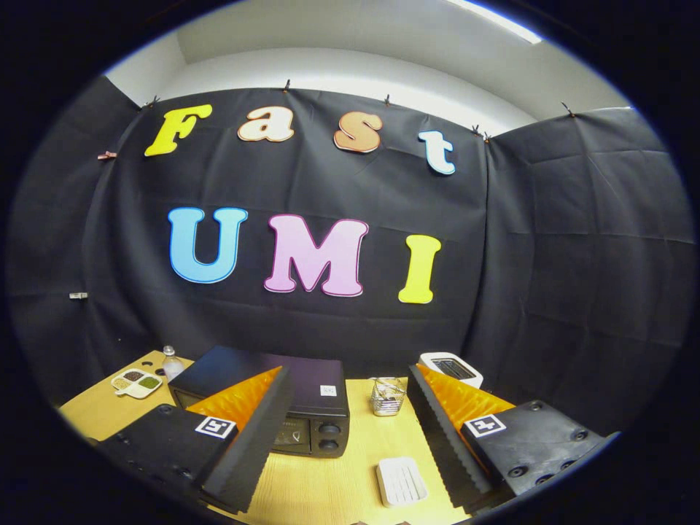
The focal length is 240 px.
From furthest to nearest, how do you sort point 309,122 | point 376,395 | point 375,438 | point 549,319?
point 309,122 > point 549,319 > point 376,395 > point 375,438

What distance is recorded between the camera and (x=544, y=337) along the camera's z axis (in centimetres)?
68.3

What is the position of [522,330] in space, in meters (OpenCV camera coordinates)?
(0.748, 0.328, 0.796)

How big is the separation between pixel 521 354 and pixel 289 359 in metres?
0.95

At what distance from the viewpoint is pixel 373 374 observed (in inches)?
34.57

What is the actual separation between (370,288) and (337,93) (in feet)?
3.46

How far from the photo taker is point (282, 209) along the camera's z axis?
83.0cm

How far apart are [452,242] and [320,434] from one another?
0.94m

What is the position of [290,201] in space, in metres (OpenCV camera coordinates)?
(-0.218, -0.258, 0.836)

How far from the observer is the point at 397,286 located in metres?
0.91

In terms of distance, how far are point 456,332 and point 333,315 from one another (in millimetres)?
582

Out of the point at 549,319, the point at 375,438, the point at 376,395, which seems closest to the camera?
the point at 375,438

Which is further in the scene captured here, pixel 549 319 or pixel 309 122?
pixel 309 122

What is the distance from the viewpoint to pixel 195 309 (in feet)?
2.44

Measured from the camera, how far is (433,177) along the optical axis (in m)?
0.97

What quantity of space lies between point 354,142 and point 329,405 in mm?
1015

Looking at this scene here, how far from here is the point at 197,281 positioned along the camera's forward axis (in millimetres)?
752

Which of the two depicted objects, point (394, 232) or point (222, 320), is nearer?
point (222, 320)

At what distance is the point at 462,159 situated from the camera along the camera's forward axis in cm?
98.9

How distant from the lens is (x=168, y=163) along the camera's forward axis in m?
0.70

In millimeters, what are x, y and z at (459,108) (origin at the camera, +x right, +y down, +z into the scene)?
(650, -1068, 1018)

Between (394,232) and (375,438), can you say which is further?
(394,232)

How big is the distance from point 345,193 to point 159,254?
784 millimetres
